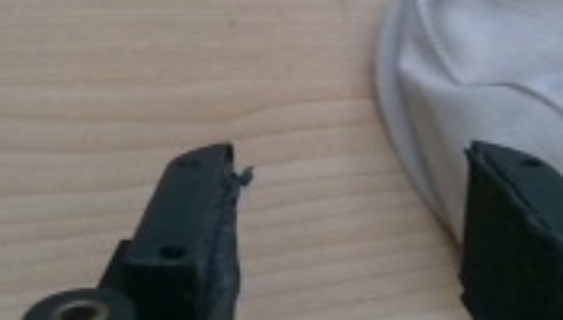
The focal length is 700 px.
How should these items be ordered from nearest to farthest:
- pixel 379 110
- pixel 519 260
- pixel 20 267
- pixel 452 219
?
pixel 519 260 < pixel 20 267 < pixel 452 219 < pixel 379 110

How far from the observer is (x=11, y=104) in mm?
208

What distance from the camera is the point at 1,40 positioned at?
8.83 inches

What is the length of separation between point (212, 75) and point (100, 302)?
0.161 m

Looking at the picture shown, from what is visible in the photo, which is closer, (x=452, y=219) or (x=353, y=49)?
(x=452, y=219)

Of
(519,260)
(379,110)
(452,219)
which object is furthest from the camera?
(379,110)

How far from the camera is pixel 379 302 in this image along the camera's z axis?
0.182 meters

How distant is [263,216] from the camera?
195 mm

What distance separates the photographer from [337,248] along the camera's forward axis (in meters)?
0.191

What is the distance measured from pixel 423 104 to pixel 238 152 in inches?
2.25

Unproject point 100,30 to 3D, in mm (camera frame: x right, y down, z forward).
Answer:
(-61, -44, 233)

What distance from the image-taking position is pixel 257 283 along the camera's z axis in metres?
0.181

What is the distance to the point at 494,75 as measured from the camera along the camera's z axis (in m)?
0.208

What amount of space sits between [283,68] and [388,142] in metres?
0.044

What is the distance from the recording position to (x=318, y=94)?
228mm

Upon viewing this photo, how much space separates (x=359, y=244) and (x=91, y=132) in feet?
0.279

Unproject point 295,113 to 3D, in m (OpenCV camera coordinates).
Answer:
(0.005, -0.015, 0.221)

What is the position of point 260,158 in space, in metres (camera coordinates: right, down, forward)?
(-0.006, 0.000, 0.207)

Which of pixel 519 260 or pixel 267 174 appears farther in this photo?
pixel 267 174

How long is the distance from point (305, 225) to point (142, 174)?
0.049 metres

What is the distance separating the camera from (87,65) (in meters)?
0.223
